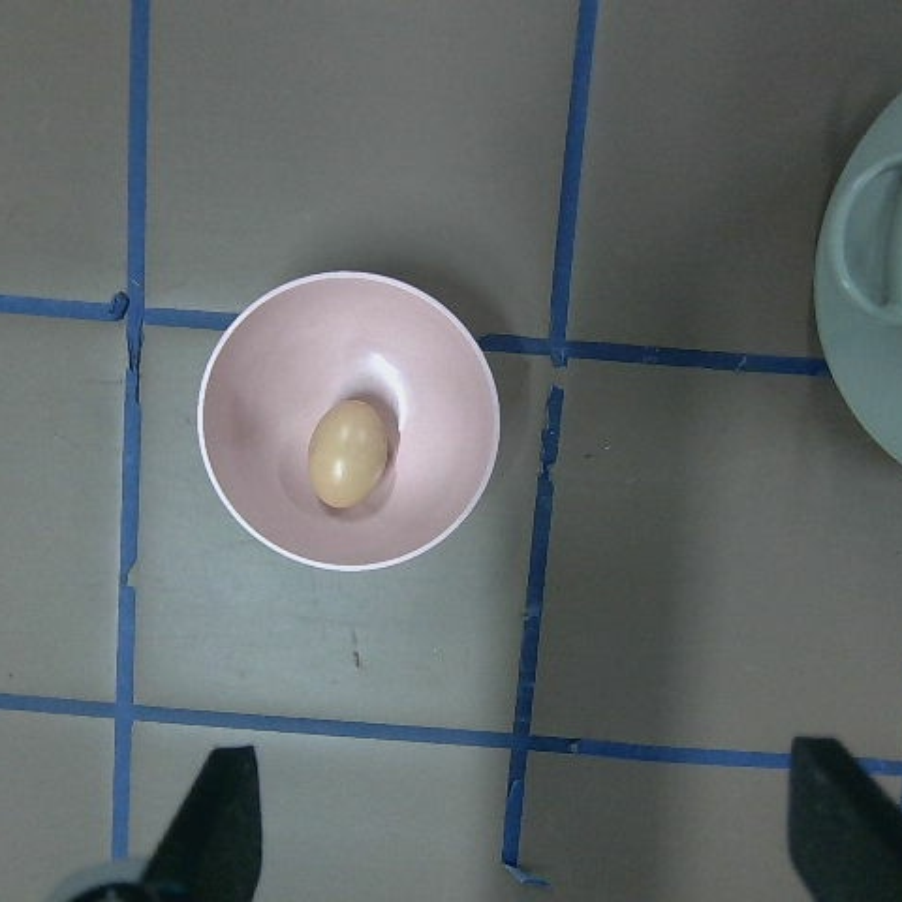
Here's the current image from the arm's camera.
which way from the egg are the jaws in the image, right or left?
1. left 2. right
2
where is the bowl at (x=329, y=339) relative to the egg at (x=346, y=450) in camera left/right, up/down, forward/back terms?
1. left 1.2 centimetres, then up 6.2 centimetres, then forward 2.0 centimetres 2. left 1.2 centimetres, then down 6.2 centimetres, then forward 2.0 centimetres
1
